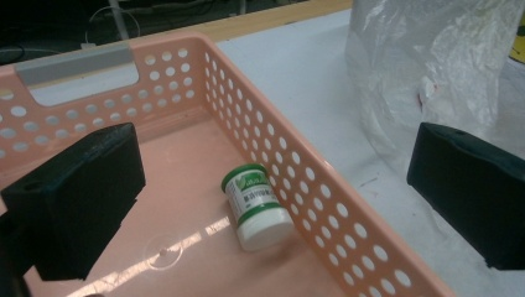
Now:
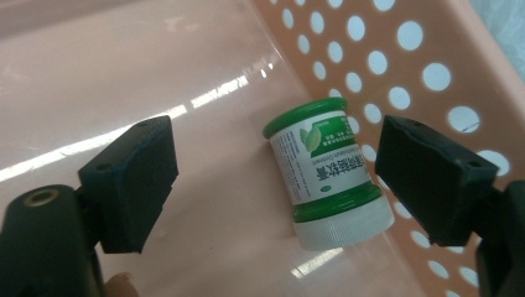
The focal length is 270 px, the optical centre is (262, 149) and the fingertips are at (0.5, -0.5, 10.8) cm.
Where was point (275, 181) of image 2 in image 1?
[232, 220]
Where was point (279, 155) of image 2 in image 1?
[228, 197]
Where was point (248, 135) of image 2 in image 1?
[217, 196]
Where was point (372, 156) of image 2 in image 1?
[285, 196]
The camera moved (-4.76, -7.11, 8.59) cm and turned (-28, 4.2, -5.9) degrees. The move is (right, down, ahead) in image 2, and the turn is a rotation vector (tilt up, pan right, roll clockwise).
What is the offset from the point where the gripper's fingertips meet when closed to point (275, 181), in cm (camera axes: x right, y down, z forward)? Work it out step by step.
Same point in image 1: (232, 220)
Lens distortion: small
Without the rotation = (232, 220) rotated by (28, -4.2, 5.9) degrees = (211, 81)
Disparity in y = 81 - 181 = -100 px
Pixels from centre = 81 - 149 = -68 px
Depth = (focal length · move down - pixels from centre · move ahead) / disparity = (270 · (-7.11) - (-68) · 8.59) / (-100) = (-1919.7 - (-584.12)) / (-100) = -1335.58 / (-100) = 13.4 cm
Right of the camera = (x - centre x) · depth / focal length = (275 - 262) · 13.4 / 270 = 0.6 cm
Down from the camera = (y - centre y) · depth / focal length = (181 - 149) · 13.4 / 270 = 1.6 cm
From the fingertips = (right, down, depth) - fingertips = (0.6, 1.6, 13.4) - (0.5, -0.5, 10.8) = (0.1, 2.1, 2.6) cm
Between the fingers? no
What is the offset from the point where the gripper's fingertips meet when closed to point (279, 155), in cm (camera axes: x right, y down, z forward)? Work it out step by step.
Same point in image 1: (228, 197)
Lens distortion: small
Without the rotation = (228, 197) rotated by (28, -4.2, 5.9) degrees = (208, 56)
Disparity in y = 56 - 155 = -99 px
Pixels from centre = 56 - 149 = -93 px
Depth = (focal length · move down - pixels from centre · move ahead) / disparity = (270 · (-7.11) - (-93) · 8.59) / (-99) = (-1919.7 - (-798.87)) / (-99) = -1120.83 / (-99) = 11.3 cm
Right of the camera = (x - centre x) · depth / focal length = (279 - 262) · 11.3 / 270 = 0.7 cm
Down from the camera = (y - centre y) · depth / focal length = (155 - 149) · 11.3 / 270 = 0.3 cm
From the fingertips = (right, down, depth) - fingertips = (0.7, 0.3, 11.3) - (0.5, -0.5, 10.8) = (0.2, 0.8, 0.5) cm
Between the fingers? yes
